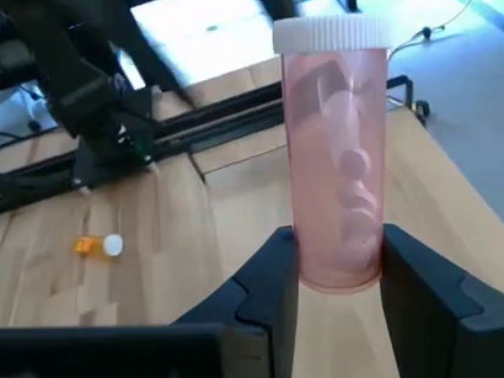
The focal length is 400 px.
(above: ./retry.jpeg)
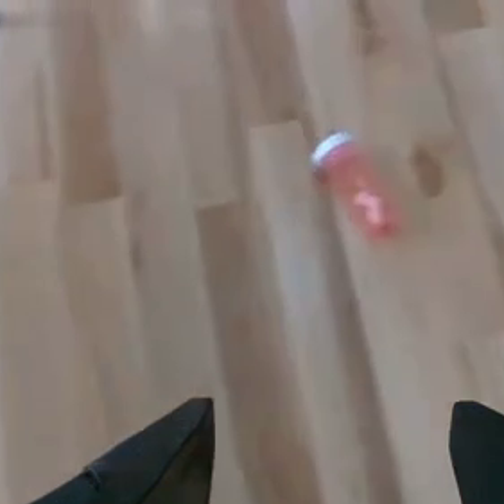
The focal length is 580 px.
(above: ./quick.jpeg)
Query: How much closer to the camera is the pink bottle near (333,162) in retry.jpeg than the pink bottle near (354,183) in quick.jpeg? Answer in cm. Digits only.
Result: 27.5
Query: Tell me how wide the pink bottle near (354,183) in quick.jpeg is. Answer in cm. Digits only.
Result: 3.1
